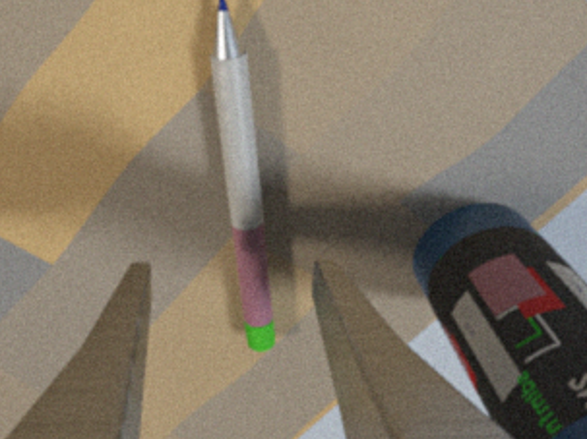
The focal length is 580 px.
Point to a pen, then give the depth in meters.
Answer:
(243,178), 0.180 meters

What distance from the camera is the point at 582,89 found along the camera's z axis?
19.2 cm

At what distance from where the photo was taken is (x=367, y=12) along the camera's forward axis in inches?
6.60

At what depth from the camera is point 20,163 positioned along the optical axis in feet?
0.580

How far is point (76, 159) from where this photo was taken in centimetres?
17.9

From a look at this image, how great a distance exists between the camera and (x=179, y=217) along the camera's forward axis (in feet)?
0.644
